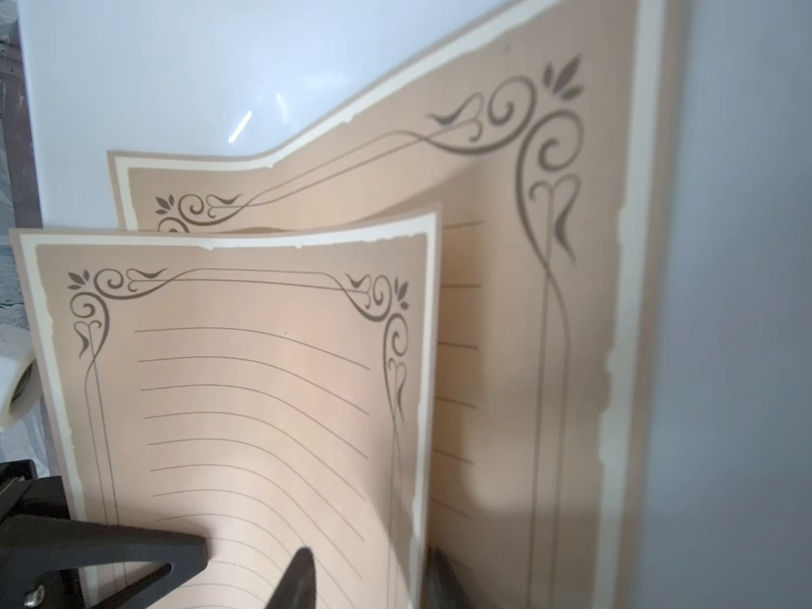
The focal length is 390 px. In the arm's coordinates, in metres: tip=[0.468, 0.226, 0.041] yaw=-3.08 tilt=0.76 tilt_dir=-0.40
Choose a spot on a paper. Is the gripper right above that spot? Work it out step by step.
Paper: pixel (239, 360)
Spot straight below the gripper: (406, 533)
Gap right in the picture ~ -0.084 m
Gap up in the picture ~ 0.035 m
Picture right, in the arm's axes = (cos(yaw), sin(yaw)) = (cos(-3.08), sin(-3.08)) = (-0.998, -0.062)
Picture up, in the arm's axes = (-sin(yaw), cos(yaw)) = (0.062, -0.998)
Move = gap right * picture right + gap up * picture up = -0.084 * (-0.998, -0.062) + 0.035 * (0.062, -0.998) = (0.086, -0.030) m
New position = tip + move = (0.468, 0.226) + (0.086, -0.030) = (0.554, 0.196) m
Length of the move = sqrt(0.086**2 + (-0.030)**2) = 0.091 m
Lined up (within 0.02 m)? 0.091 >= 0.02, so no
